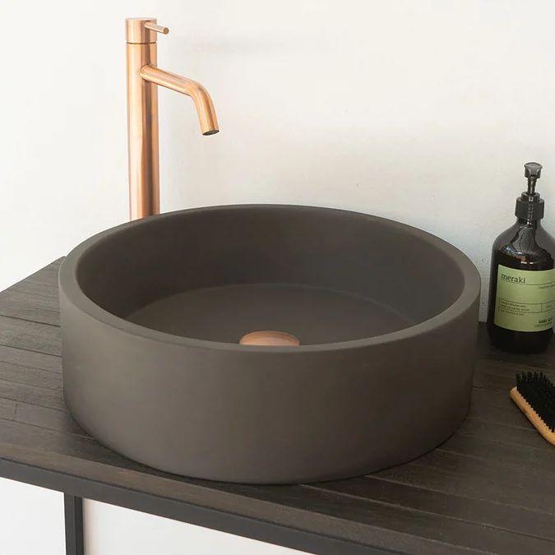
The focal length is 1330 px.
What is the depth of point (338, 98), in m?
1.526
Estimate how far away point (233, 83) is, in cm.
156.3
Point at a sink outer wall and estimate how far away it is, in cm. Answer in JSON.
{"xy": [267, 393], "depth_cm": 117.2}
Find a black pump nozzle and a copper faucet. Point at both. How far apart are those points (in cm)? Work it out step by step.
Black pump nozzle: pixel (530, 196), depth ≈ 139.6 cm
Copper faucet: pixel (150, 111), depth ≈ 149.7 cm
Offset across the image ≈ 42.1 cm
Depth offset = 149.7 - 139.6 = 10.1 cm
Distance = sqrt(offset across the image^2 + depth offset^2) = sqrt(42.1^2 + 10.1^2) = 43.3 cm
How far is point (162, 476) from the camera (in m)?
1.216
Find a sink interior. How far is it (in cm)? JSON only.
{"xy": [272, 275], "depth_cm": 155.6}
